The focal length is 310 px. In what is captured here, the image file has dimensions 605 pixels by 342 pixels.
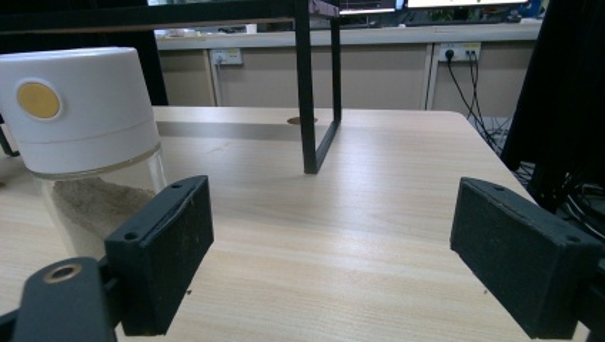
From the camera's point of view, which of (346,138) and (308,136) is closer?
(308,136)

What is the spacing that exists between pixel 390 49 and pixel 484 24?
53.6cm

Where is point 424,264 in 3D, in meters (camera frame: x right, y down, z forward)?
(0.091, 0.069, 0.230)

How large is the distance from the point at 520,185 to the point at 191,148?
17.24 inches

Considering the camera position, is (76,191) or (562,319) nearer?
(562,319)

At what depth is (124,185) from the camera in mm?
164

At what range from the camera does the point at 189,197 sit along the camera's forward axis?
3.35 inches

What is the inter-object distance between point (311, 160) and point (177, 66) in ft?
5.04

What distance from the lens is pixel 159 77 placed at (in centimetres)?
136.1

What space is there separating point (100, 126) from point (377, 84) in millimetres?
1478

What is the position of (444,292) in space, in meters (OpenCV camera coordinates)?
(0.094, 0.080, 0.204)

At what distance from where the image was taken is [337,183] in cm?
35.7

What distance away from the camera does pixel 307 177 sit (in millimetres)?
374

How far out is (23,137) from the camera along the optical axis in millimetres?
146

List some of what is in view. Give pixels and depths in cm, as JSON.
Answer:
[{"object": "grey jar", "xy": [82, 143], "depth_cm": 14.8}]

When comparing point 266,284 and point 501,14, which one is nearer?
point 266,284

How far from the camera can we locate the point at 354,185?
0.35 metres

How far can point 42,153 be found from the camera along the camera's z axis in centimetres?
14.8
